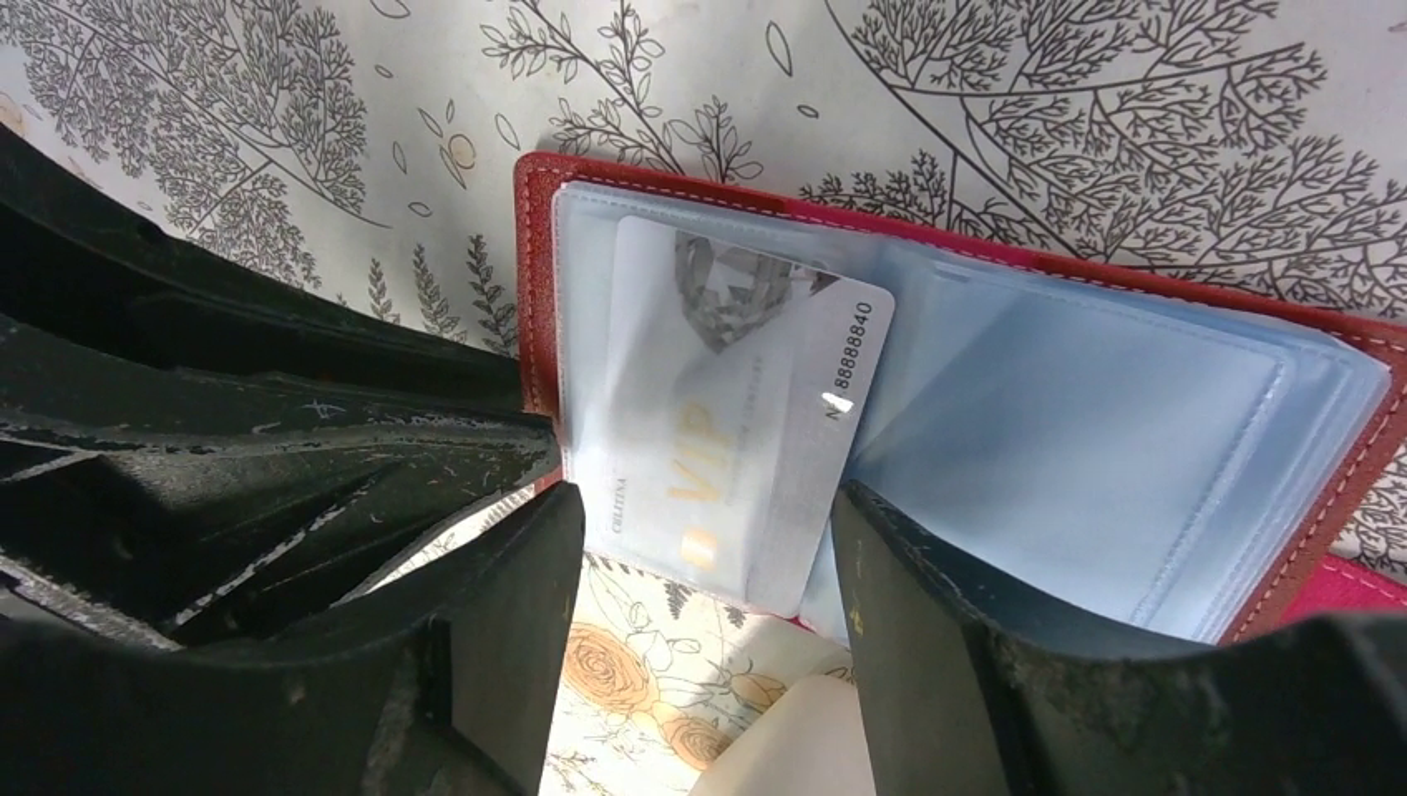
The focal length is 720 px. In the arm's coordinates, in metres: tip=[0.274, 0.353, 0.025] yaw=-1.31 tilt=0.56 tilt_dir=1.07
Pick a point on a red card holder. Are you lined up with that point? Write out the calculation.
Red card holder: at (1306, 581)
Going straight down, the gripper lands at: (724, 471)
Gap right in the image ~ 0.105 m
Gap up in the image ~ 0.004 m
Image right, in the arm's axes = (cos(yaw), sin(yaw)) = (cos(-1.31), sin(-1.31)) = (0.258, -0.966)
Image up, in the arm's axes = (-sin(yaw), cos(yaw)) = (0.966, 0.258)
Move = gap right * image right + gap up * image up = 0.105 * (0.258, -0.966) + 0.004 * (0.966, 0.258) = (0.031, -0.100) m
Goal = tip + move = (0.274, 0.353) + (0.031, -0.100) = (0.305, 0.253) m
Length of the move = sqrt(0.031**2 + (-0.100)**2) = 0.105 m
Lined up (within 0.02 m)? 0.105 >= 0.02, so no
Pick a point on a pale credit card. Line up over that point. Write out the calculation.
Pale credit card: at (745, 340)
Going straight down, the gripper lands at: (724, 471)
Gap right in the image ~ 0.004 m
Gap up in the image ~ 0.032 m
Image right, in the arm's axes = (cos(yaw), sin(yaw)) = (cos(-1.31), sin(-1.31)) = (0.258, -0.966)
Image up, in the arm's axes = (-sin(yaw), cos(yaw)) = (0.966, 0.258)
Move = gap right * image right + gap up * image up = 0.004 * (0.258, -0.966) + 0.032 * (0.966, 0.258) = (0.032, 0.004) m
Goal = tip + move = (0.274, 0.353) + (0.032, 0.004) = (0.306, 0.357) m
Length of the move = sqrt(0.032**2 + 0.004**2) = 0.032 m
Lined up before the move (within 0.02 m)? 0.032 >= 0.02, so no
